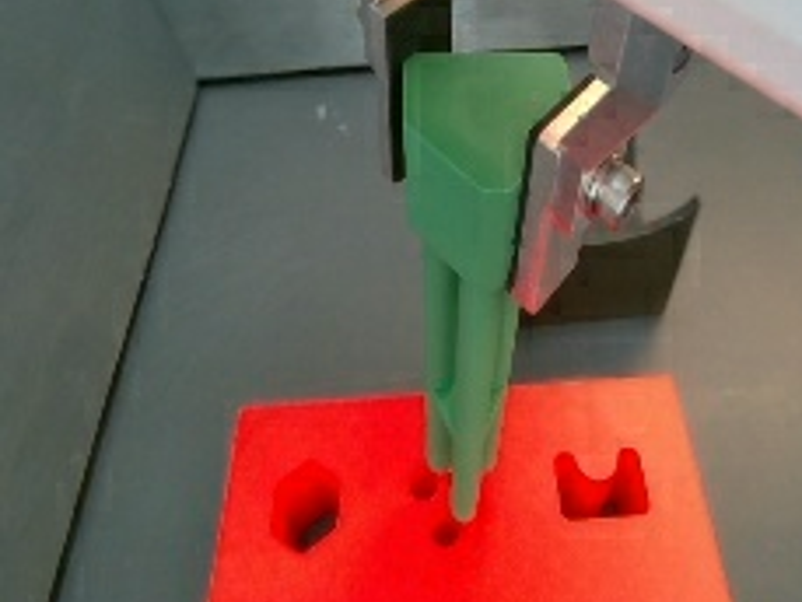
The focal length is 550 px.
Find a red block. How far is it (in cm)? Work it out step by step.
Location: (586, 600)
Edges: (215, 570), (719, 570)
Size in the image = 719 − 215 = 504 px
Physical size ≈ 22.6 cm
Depth = focal length × physical size ÷ size in the image = 550 × 22.6 ÷ 504 = 24.7 cm
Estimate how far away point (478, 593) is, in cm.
24.0
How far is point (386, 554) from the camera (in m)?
0.250
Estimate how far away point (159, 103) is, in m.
0.458
